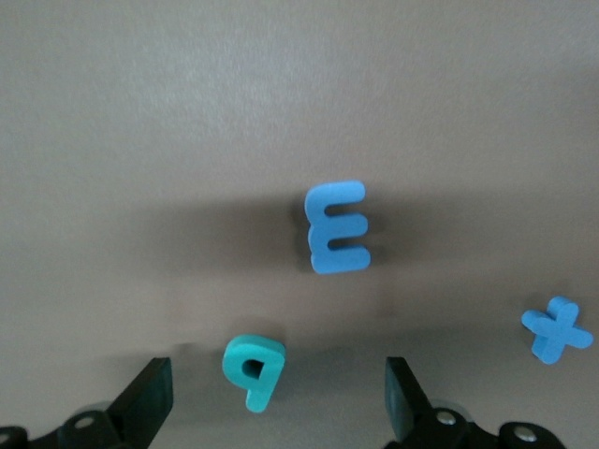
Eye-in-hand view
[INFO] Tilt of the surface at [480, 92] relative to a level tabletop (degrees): 0
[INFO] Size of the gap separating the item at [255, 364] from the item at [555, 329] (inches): 4.2
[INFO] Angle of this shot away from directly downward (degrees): 11
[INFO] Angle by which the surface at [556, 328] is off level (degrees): 7
